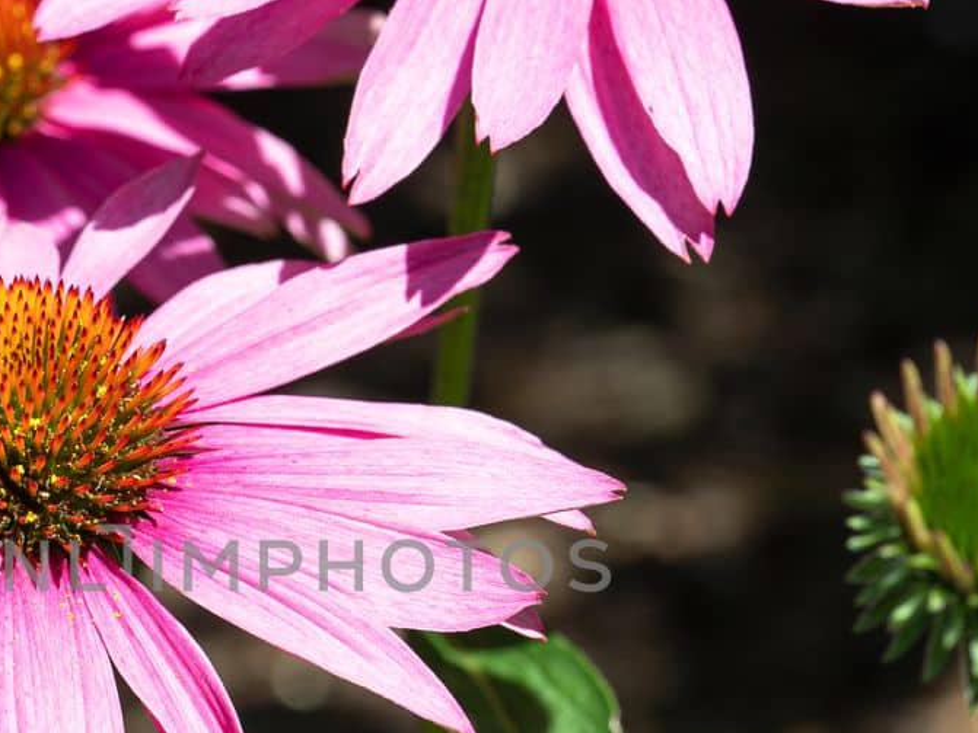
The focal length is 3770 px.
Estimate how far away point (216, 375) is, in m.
0.329
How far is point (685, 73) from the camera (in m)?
0.314
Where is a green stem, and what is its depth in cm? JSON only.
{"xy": [464, 223], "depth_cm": 34.0}
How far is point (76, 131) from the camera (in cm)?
36.8
